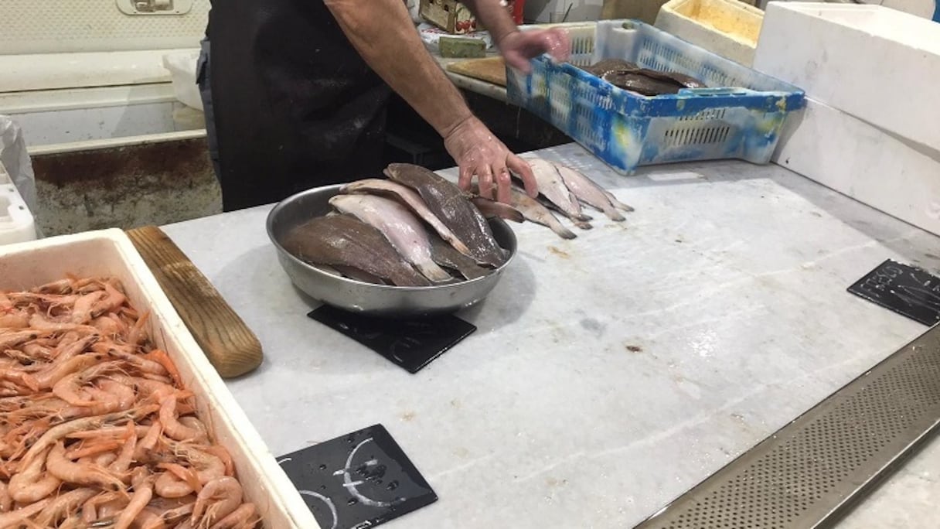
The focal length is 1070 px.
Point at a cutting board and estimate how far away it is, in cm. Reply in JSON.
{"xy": [199, 305], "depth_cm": 140.0}
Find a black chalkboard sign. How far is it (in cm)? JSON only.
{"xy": [397, 335], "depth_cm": 144.7}
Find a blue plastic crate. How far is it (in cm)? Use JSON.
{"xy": [656, 118], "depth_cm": 204.6}
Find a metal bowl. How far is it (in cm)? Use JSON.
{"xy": [374, 291], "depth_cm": 138.5}
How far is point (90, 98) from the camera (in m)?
2.812
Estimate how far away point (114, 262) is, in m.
1.322
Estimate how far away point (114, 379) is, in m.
1.173
